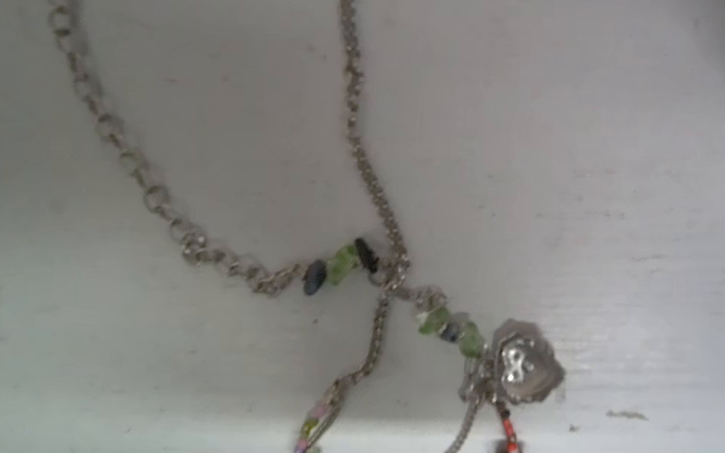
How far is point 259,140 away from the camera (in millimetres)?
119

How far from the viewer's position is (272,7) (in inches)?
4.42

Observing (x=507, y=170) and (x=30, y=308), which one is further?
(x=30, y=308)

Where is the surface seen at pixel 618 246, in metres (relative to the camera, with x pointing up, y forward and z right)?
(-0.004, 0.112, 0.061)

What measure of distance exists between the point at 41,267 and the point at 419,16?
0.11 metres

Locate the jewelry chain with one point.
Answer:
(391,274)

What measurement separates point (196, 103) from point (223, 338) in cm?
5.3

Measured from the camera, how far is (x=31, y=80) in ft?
0.40

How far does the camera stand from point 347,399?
5.09 inches

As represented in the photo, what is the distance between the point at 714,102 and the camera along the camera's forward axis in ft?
0.34

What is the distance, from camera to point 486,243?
117mm

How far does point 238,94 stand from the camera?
0.385ft

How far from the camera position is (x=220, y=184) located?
122 millimetres

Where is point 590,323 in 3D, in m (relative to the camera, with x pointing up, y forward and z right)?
(-0.022, 0.117, 0.056)

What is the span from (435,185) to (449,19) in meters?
0.03

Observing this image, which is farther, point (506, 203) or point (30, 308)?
point (30, 308)

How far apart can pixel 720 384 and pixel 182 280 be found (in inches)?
5.30
